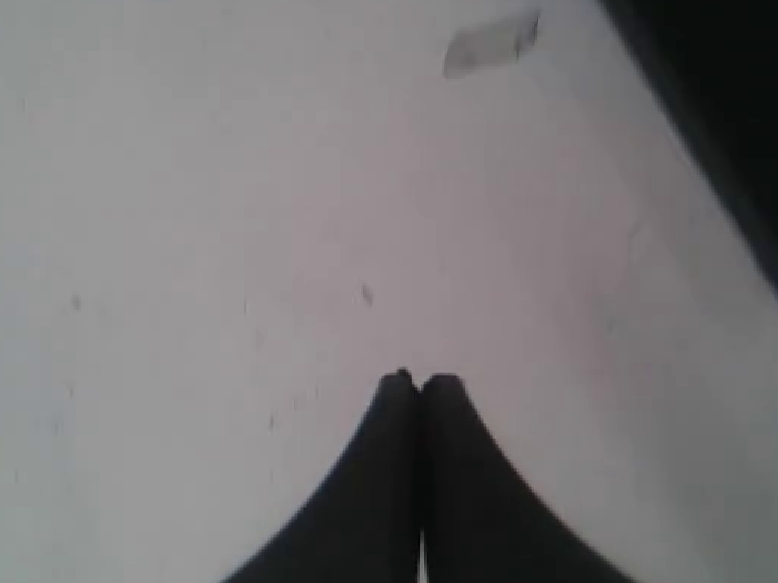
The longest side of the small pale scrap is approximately 4.9 centimeters.
